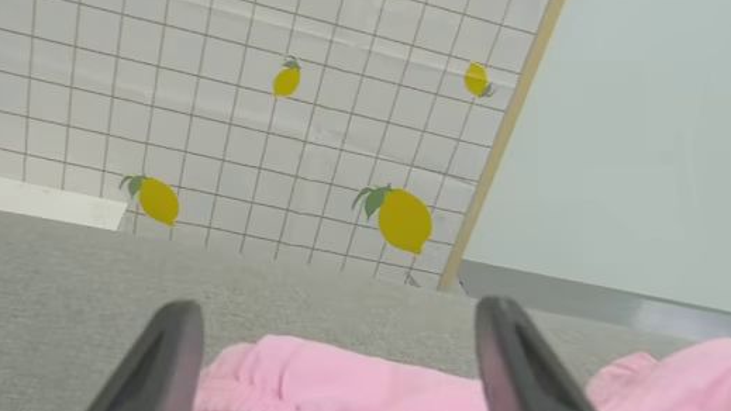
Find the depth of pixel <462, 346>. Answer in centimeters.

38.7 centimeters

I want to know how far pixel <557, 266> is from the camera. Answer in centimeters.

120.3 centimeters

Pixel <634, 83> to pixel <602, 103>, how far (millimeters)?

53 millimeters

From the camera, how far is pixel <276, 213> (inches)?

36.8 inches

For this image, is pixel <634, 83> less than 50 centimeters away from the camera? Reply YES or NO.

NO

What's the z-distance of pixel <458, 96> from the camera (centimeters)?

90.0 centimeters

